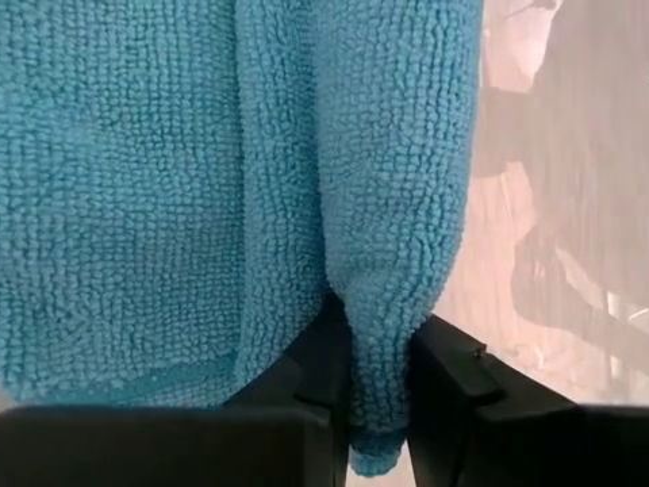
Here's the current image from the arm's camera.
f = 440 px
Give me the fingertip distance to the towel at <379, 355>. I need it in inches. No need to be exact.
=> 1 inch
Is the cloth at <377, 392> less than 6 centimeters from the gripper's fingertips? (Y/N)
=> Y
